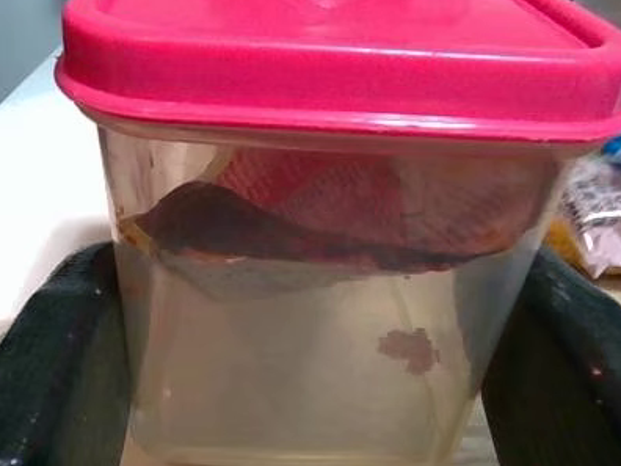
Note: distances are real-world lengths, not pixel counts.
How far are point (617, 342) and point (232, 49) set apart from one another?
0.050 m

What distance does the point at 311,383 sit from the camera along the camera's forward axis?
90 mm

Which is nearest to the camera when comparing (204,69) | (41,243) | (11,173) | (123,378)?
(204,69)

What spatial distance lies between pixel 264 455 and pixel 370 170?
0.055 metres

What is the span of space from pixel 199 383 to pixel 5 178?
0.582 feet

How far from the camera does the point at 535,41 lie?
6.8 centimetres

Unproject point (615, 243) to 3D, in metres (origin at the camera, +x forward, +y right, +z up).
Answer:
(0.206, 0.094, -0.003)

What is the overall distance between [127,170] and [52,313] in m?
0.020

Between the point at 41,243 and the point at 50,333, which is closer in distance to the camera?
the point at 50,333

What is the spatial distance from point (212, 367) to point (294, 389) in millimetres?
12

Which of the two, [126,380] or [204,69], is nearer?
[204,69]

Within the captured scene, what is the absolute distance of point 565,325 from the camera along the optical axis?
74 mm

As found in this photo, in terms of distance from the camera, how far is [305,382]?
90mm

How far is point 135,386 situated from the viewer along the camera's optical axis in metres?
0.089

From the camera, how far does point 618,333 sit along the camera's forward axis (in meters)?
0.071

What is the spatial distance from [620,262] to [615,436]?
161mm

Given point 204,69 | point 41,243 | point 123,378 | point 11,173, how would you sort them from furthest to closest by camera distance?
point 11,173 → point 41,243 → point 123,378 → point 204,69

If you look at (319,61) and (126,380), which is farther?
(126,380)

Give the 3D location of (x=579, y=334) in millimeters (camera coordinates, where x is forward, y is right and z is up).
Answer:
(72, 29, -11)

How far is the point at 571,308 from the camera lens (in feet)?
0.247

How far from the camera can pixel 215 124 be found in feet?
0.189

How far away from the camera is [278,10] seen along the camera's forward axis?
0.067 meters

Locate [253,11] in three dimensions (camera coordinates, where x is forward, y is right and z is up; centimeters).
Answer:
(6.6, -0.6, 2.3)
